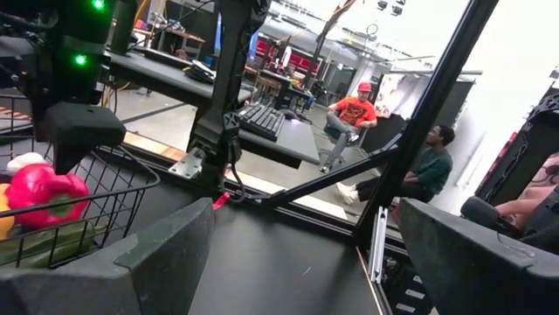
Does aligning the hand with the red pepper near (39,187) involve moving right? Reply YES or NO.
NO.
How far forward, along the gripper's axis, is the red pepper near (39,187) from the tips of the jaws? Use cm.
20.3
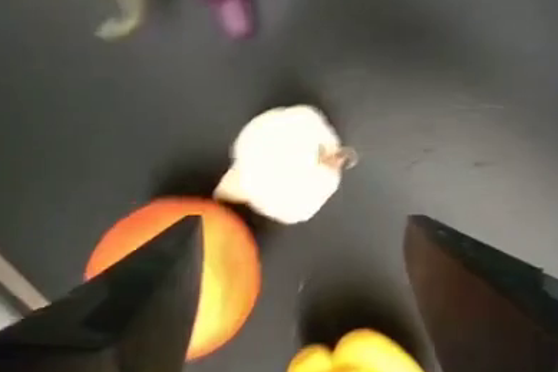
How far forward, along the gripper's axis, is the garlic from the tips of the jaws? Use cm.
7.8
